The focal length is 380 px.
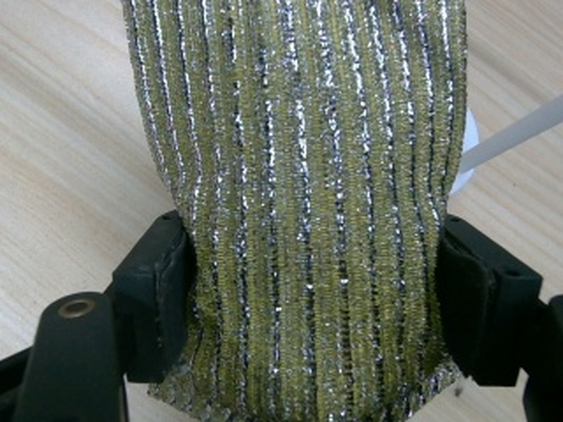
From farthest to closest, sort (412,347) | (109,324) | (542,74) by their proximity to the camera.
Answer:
(542,74) → (412,347) → (109,324)

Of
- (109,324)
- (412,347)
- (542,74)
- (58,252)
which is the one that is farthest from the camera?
(542,74)

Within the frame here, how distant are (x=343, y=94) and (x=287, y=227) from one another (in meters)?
0.03

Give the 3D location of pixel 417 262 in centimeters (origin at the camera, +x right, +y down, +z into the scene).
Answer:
(2.9, 1.1, 8.2)

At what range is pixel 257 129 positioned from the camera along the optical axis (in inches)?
2.95

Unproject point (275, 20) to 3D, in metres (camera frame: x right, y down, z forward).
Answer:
(-0.001, -0.036, 0.071)

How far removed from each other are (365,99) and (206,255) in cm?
4.5

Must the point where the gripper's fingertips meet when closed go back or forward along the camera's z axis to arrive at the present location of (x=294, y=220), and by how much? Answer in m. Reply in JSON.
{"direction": "back", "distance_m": 0.035}

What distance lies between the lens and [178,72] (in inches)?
3.03

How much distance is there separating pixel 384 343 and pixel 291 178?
0.132 feet

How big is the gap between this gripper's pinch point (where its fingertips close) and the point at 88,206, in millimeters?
97

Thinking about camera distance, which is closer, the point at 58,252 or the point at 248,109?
the point at 248,109

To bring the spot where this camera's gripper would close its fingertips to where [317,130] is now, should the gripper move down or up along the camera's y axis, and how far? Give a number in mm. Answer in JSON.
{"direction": "up", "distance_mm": 22}

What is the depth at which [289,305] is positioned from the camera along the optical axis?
8.0cm

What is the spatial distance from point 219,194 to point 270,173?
0.01m

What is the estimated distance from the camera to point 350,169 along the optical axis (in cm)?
7.7

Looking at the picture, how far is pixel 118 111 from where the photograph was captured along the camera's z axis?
16.8 cm

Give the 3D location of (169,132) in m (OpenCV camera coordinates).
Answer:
(-0.024, -0.017, 0.082)

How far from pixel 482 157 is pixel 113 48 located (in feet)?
0.55

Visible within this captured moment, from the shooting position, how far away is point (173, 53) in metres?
0.08

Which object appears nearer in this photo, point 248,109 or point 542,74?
point 248,109

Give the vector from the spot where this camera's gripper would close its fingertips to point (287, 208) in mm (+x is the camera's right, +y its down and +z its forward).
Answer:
(-5, -7, -35)

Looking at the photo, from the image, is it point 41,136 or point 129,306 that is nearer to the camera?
point 129,306

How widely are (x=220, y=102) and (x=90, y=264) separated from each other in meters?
0.11

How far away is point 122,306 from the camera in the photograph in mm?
70

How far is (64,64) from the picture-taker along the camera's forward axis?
0.552 ft

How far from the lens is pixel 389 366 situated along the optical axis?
0.08m
